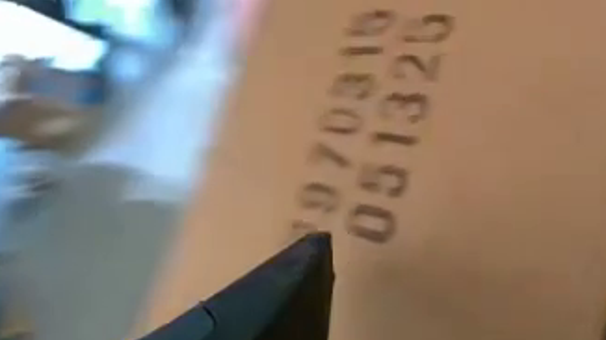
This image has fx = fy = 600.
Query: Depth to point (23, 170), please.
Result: 329.5 centimeters
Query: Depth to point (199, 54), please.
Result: 67.2 centimeters
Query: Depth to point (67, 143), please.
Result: 302.8 centimeters
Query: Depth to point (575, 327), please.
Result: 8.7 centimeters
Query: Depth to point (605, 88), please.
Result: 9.6 centimeters
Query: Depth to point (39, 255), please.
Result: 290.6 centimeters
